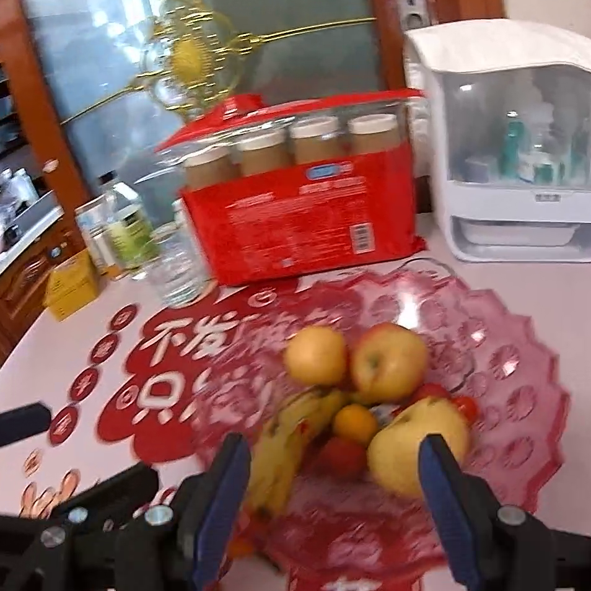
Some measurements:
**Question:** Tell me how far into the scene the apple @ (x=392, y=354) sits, measured from the camera. I need it in inches. Roughly is fine. Spell it out.
**Answer:** Eleven inches.

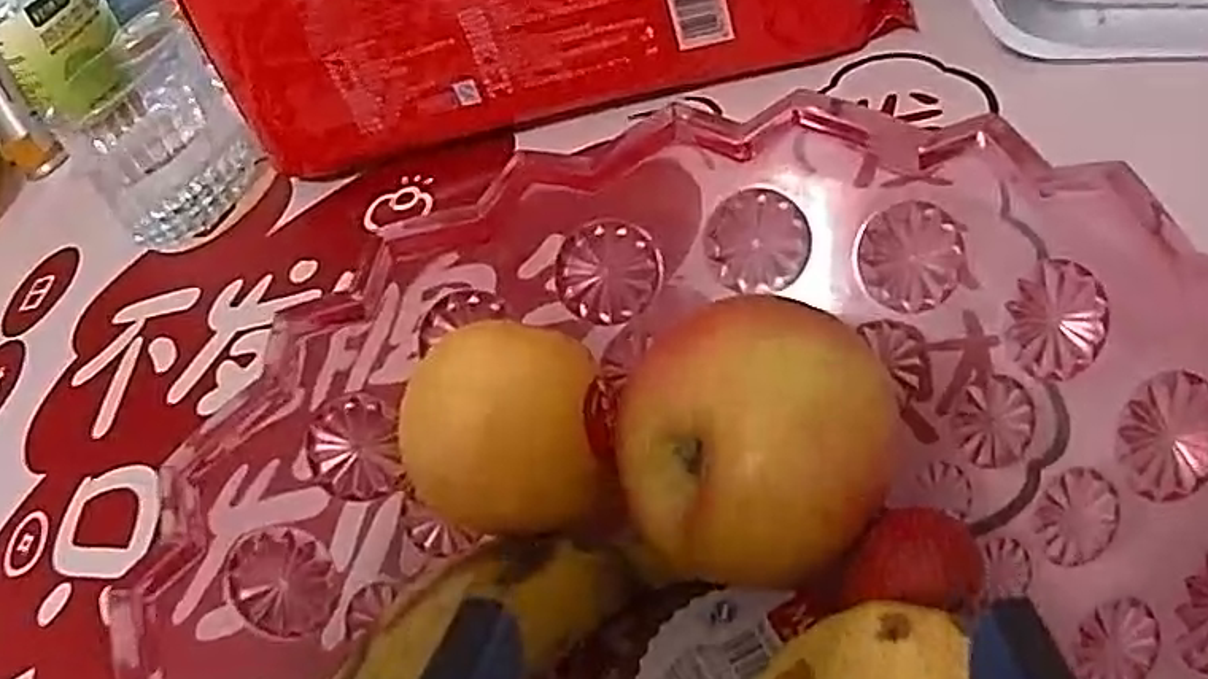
**Question:** Tell me how far into the scene the strawberry @ (x=913, y=558) sits, measured from the camera. I need it in inches. Roughly is fine. Spell it out.
**Answer:** Eight inches.

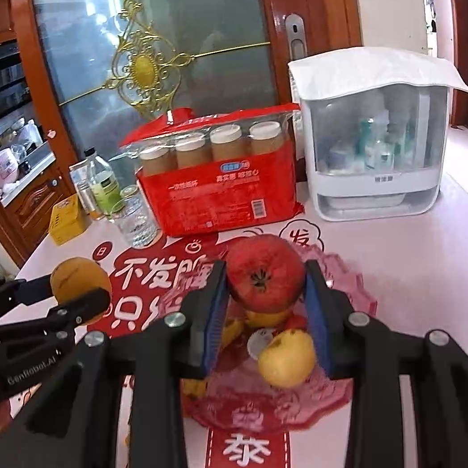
**Question:** Tell me how far into the scene the red apple @ (x=265, y=270) sits, measured from the camera. I need it in inches. Roughly is fine. Spell it out.
**Answer:** Four inches.

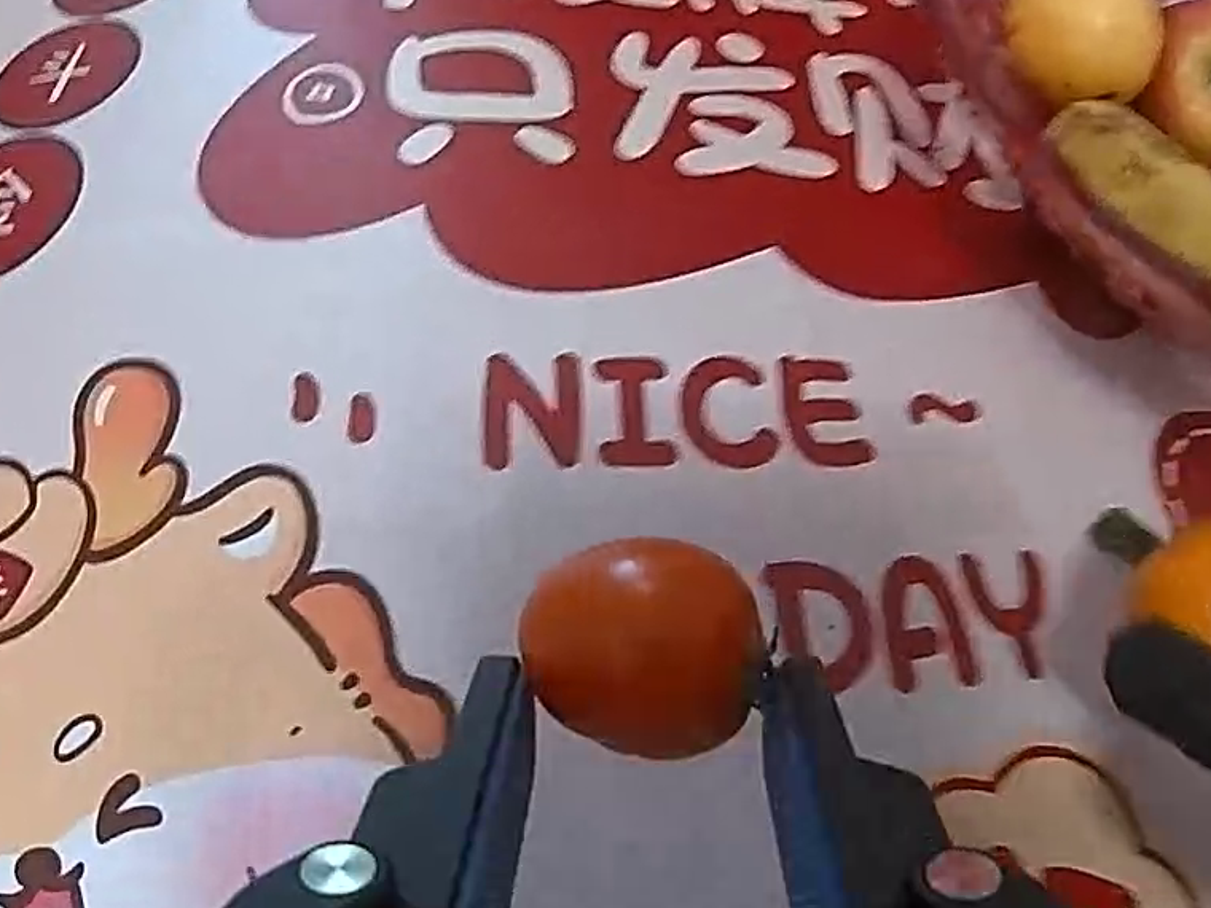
**Question:** Tell me how far into the scene the small red-orange tomato @ (x=642, y=639) sits, measured from the camera. I need it in inches. Roughly is fine. Spell it out.
**Answer:** Four inches.

